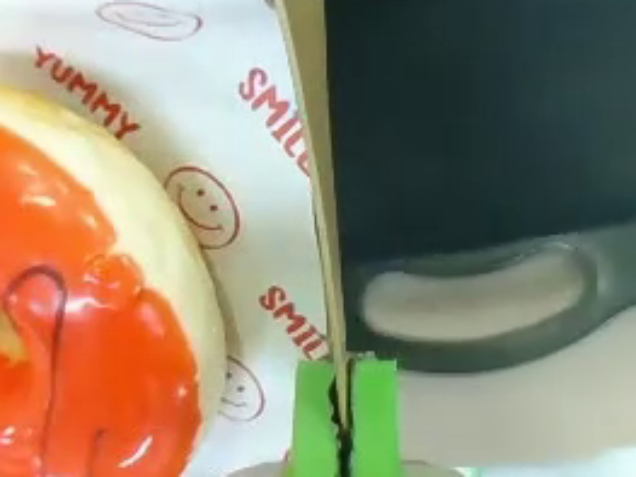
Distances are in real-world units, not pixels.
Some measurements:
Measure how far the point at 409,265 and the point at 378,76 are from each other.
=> 7.7 centimetres
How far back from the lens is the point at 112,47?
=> 12.6 centimetres
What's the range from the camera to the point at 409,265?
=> 33.2 centimetres
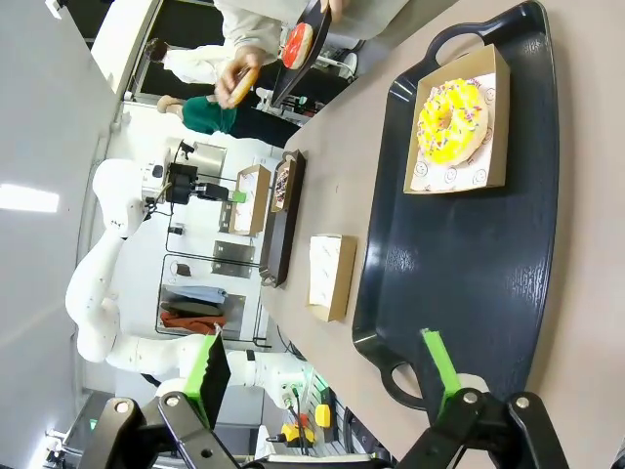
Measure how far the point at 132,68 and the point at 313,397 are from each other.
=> 456.7 centimetres
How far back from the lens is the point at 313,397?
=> 97.1 centimetres
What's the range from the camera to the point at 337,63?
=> 314.8 centimetres
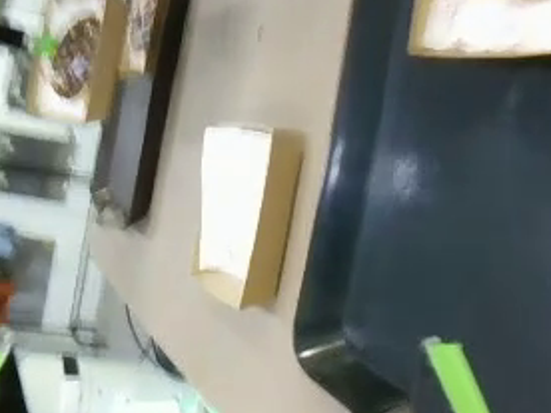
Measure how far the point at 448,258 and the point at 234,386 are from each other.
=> 29.0 centimetres
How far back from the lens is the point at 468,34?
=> 35.7 centimetres
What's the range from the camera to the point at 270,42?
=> 64.1 centimetres
